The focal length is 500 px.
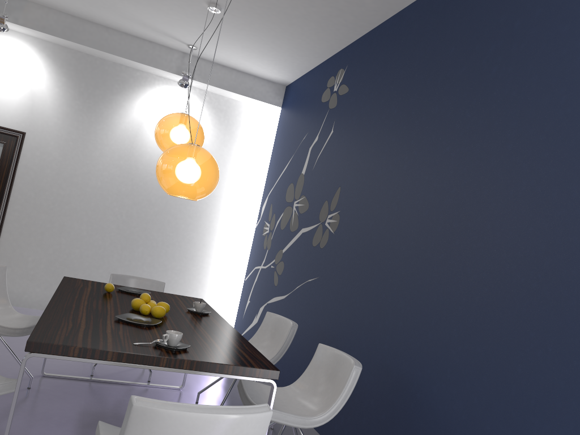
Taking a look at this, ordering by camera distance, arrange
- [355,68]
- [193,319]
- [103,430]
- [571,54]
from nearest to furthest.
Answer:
[103,430]
[571,54]
[193,319]
[355,68]

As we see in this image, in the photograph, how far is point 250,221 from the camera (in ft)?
23.0

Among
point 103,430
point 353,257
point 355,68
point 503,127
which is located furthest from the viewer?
point 355,68

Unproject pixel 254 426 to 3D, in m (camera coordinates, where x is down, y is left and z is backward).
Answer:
(0.72, 0.12, -1.73)

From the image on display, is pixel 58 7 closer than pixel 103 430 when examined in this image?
No

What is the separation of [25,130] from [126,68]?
1.43m

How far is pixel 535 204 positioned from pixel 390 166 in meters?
1.46

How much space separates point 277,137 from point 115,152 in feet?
6.84

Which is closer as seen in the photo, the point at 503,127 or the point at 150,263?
the point at 503,127

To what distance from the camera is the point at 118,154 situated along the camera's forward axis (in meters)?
6.39

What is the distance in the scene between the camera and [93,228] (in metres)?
6.30

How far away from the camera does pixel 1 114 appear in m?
5.93

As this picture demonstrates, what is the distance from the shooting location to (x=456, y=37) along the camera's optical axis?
3367 mm

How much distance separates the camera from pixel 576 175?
7.43 ft

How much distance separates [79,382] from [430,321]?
2.75 m

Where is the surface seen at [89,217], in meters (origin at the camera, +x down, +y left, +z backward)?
(0.00, 2.51, -6.28)

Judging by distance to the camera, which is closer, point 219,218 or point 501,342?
point 501,342

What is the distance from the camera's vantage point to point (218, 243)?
270 inches

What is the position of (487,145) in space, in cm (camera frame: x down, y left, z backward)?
(-41, -112, -285)

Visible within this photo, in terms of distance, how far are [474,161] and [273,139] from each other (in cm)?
445

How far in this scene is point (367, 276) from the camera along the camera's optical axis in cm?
376

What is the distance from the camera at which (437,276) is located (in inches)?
118

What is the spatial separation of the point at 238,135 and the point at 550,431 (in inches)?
218
